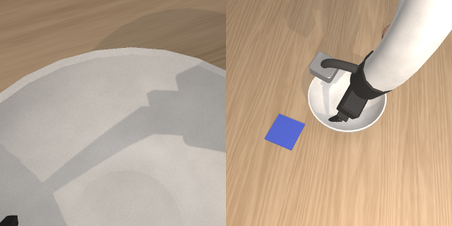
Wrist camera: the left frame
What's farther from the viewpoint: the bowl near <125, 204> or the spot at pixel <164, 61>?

The bowl near <125, 204>, it's more distant.

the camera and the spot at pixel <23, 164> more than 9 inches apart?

nope

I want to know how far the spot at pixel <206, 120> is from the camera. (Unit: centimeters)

It's 12.7 centimeters away.

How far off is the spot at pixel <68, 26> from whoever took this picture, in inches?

Around 6.2 inches.

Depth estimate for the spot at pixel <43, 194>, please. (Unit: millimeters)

It's 125 millimeters away.

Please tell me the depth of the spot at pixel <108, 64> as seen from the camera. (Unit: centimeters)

It's about 10.5 centimeters away.

